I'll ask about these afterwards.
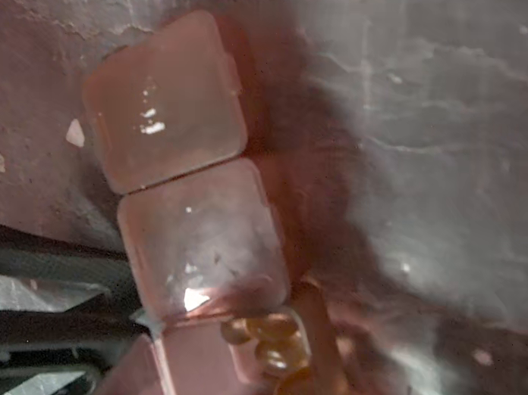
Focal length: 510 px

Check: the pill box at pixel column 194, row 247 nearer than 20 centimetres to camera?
yes
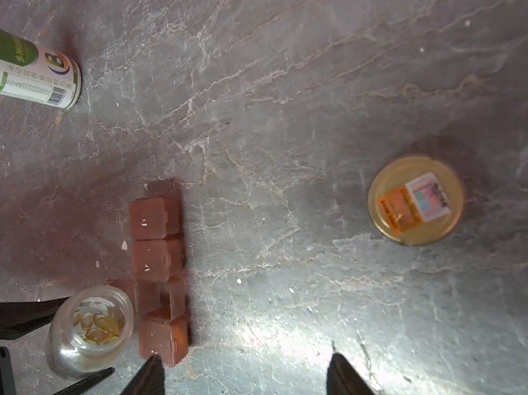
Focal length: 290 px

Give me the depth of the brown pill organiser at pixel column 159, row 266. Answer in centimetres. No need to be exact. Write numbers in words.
twenty centimetres
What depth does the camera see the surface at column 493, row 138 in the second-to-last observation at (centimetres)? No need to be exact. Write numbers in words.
nine centimetres
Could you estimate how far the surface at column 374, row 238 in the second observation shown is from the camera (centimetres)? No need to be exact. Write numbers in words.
sixteen centimetres
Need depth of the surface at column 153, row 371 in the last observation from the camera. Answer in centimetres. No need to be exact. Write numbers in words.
eight centimetres
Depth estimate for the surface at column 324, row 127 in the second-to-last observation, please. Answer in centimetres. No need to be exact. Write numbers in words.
eleven centimetres
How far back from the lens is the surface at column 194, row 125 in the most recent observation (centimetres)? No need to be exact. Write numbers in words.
twenty-one centimetres
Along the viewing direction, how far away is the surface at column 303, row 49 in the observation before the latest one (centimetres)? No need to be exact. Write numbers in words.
eleven centimetres
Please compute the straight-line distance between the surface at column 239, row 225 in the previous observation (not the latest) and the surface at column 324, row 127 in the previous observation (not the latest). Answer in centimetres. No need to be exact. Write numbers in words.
three centimetres
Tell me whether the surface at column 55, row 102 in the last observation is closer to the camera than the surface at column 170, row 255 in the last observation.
no
